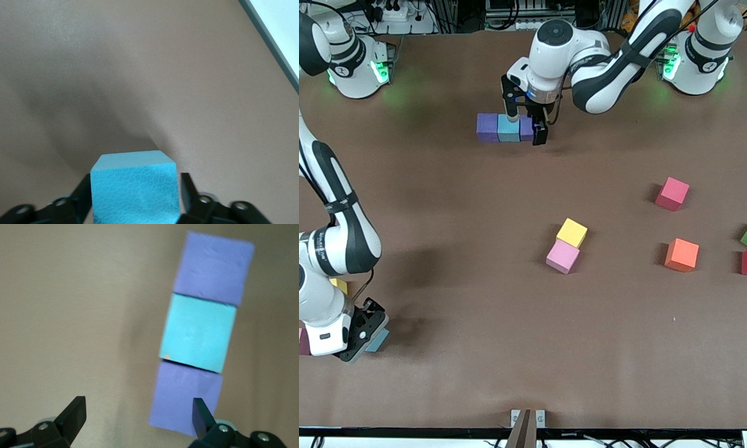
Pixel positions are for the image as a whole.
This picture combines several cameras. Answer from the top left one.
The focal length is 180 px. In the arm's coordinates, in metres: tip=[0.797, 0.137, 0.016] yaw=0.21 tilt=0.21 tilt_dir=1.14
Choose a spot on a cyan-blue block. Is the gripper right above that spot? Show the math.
Cyan-blue block: at (134, 189)
Going straight down, the gripper lands at: (138, 178)
Gap right in the image ≈ -0.005 m
Gap up in the image ≈ 0.004 m
Image right, in the arm's axes = (cos(yaw), sin(yaw)) = (cos(0.21), sin(0.21)) = (0.978, 0.208)
Image up, in the arm's axes = (-sin(yaw), cos(yaw)) = (-0.208, 0.978)
Move = gap right × image right + gap up × image up = -0.005 × (0.978, 0.208) + 0.004 × (-0.208, 0.978) = (-0.006, 0.003) m
Goal = tip + move = (0.797, 0.137) + (-0.006, 0.003) = (0.791, 0.140) m
Distance to move = √((-0.006)² + 0.003²) = 0.007 m
Lined up (within 0.02 m)? 0.007 < 0.02, so yes
